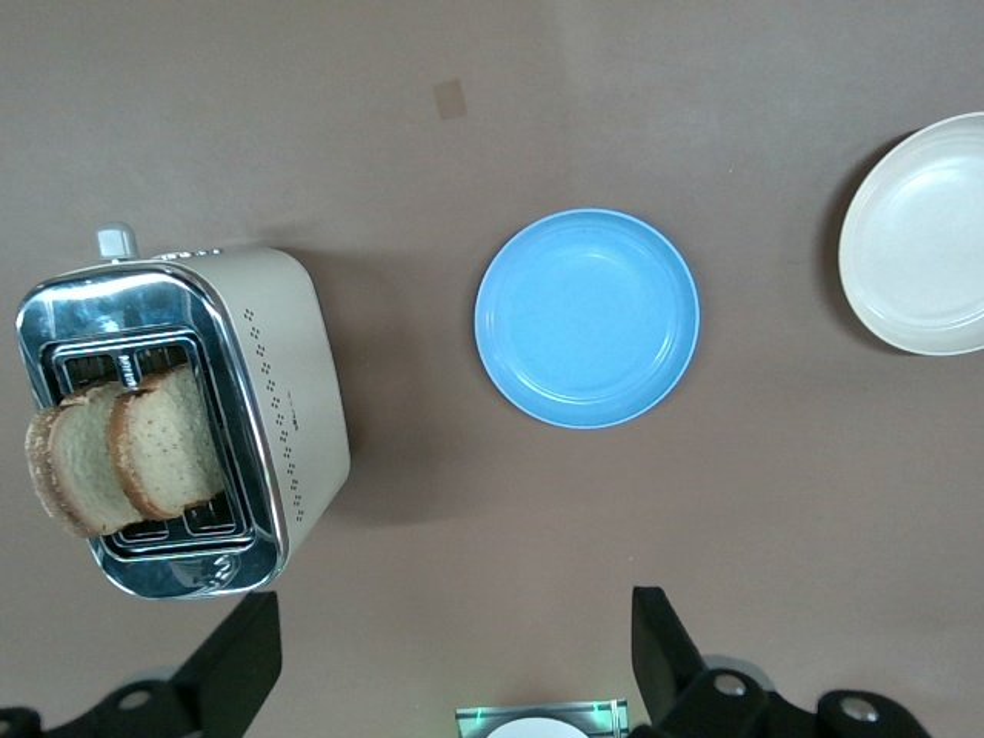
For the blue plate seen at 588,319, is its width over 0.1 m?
Yes
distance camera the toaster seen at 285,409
Approximately 0.449 m.
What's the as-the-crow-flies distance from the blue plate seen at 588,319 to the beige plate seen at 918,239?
roughly 0.287 m
